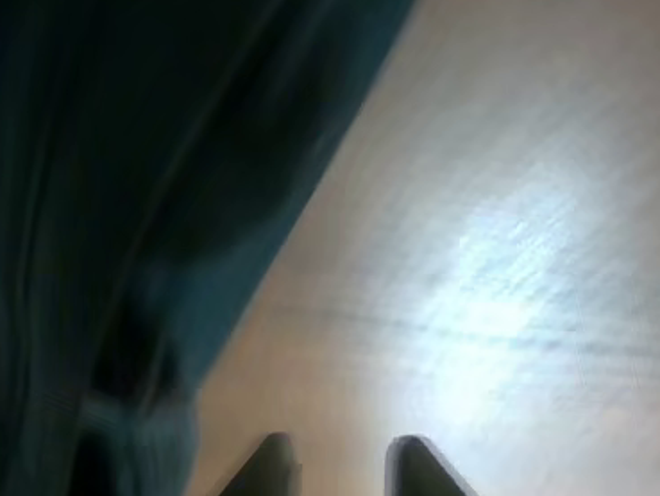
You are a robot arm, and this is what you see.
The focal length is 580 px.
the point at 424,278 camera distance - 6 inches.
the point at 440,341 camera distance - 7 inches.
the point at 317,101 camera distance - 5 inches.
